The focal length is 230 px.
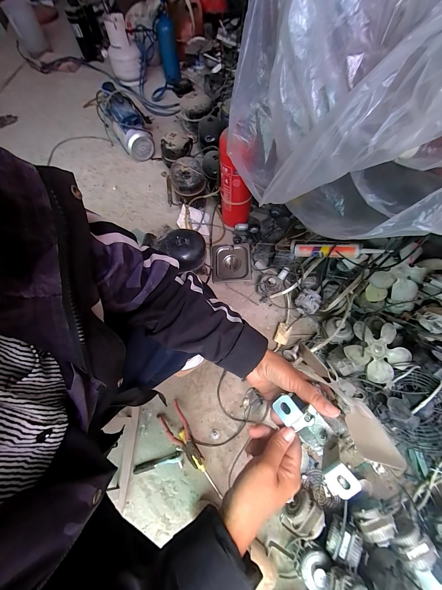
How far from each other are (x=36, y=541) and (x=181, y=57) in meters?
2.09

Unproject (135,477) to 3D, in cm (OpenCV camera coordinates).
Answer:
(-24.9, 53.3, 66.0)

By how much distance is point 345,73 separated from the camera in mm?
347

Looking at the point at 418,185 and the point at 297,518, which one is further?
the point at 297,518

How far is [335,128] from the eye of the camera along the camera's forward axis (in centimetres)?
34.5

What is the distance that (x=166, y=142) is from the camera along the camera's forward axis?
98.1 cm

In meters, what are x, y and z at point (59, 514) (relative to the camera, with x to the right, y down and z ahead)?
(-0.121, 0.164, 0.169)

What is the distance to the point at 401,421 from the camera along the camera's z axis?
24.20 inches

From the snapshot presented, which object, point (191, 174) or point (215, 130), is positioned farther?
point (215, 130)

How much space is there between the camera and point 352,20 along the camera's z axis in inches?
13.24

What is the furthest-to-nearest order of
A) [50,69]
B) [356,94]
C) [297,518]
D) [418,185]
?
[50,69]
[297,518]
[418,185]
[356,94]

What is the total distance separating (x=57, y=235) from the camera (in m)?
0.16

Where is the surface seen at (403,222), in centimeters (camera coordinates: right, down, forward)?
(24.1, -9.6, 29.9)

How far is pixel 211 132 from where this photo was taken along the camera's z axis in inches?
43.07

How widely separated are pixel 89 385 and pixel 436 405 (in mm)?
897

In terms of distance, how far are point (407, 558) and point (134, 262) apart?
86.4cm

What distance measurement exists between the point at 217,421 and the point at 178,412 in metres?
0.13

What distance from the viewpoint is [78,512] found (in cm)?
18.4

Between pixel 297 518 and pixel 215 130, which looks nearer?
pixel 297 518

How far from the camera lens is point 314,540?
22.31 inches

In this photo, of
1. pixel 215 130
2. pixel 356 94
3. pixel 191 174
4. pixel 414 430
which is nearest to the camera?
pixel 356 94

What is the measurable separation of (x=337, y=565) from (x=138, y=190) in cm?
141.7

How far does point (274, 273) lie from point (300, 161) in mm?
504
